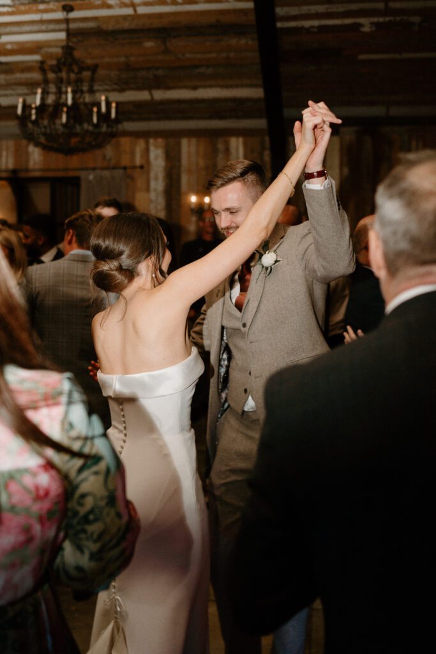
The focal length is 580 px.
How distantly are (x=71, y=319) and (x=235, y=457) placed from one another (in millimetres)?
1467

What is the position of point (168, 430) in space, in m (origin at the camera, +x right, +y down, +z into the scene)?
(-0.16, 0.34, 1.90)

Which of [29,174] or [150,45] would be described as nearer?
[150,45]

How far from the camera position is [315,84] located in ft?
20.6

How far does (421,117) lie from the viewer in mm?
7590

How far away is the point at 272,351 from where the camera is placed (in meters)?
2.00

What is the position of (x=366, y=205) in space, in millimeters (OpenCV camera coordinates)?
(1995, -1629, 7766)

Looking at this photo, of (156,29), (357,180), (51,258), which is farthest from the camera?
(357,180)

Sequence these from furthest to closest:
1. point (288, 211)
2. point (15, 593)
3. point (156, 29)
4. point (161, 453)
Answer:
1. point (156, 29)
2. point (288, 211)
3. point (161, 453)
4. point (15, 593)

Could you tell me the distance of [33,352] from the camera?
1.02 metres

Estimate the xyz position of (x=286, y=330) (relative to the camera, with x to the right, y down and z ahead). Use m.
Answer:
(0.24, 0.01, 2.01)

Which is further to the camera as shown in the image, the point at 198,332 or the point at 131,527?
the point at 198,332

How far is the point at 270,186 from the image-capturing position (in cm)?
184

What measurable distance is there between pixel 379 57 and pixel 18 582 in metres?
5.99

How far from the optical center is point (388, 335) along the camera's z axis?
0.85m

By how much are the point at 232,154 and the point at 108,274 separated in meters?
6.64

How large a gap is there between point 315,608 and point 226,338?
5.04 feet

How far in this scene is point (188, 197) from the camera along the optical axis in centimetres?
822

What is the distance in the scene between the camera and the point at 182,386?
6.18ft

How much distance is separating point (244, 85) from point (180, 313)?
568 centimetres

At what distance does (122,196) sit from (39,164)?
1512mm

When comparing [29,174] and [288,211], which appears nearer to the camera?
[288,211]

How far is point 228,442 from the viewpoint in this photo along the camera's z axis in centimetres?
213
